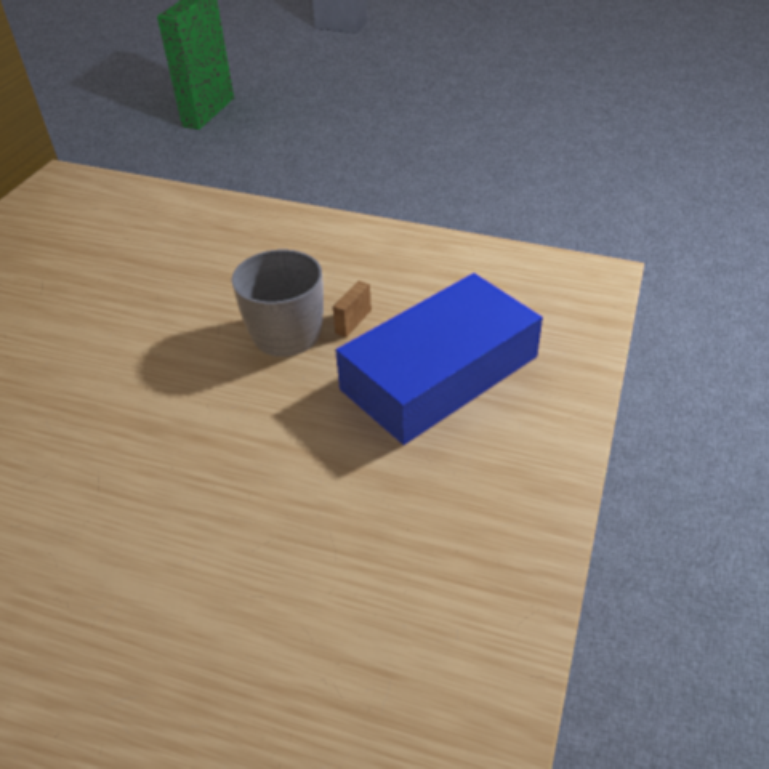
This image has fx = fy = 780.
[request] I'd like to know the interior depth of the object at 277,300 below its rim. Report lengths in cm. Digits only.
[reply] 9.3
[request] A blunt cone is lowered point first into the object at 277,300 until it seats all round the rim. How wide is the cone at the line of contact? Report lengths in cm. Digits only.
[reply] 10.4
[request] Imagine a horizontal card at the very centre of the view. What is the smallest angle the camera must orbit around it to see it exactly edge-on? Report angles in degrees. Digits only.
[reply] 45
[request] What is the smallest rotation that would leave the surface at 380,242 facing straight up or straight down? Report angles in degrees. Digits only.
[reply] 0
